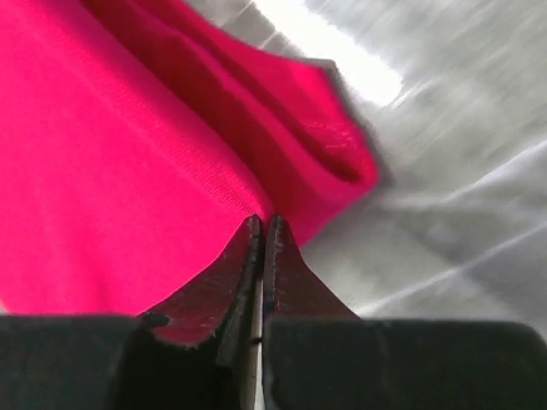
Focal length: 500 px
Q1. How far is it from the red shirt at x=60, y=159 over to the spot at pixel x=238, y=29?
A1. 10.9cm

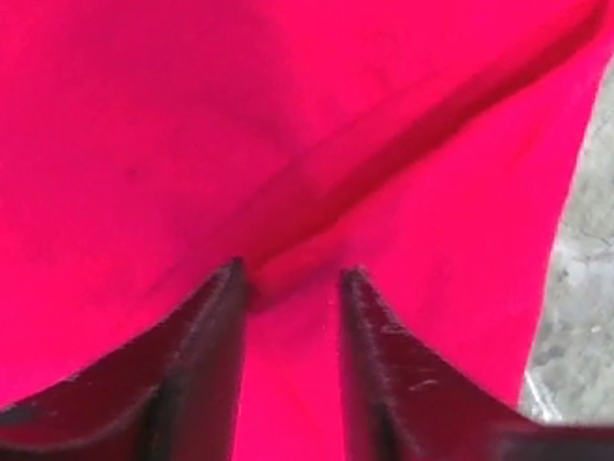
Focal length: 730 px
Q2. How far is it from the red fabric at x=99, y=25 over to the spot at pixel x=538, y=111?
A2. 9.1cm

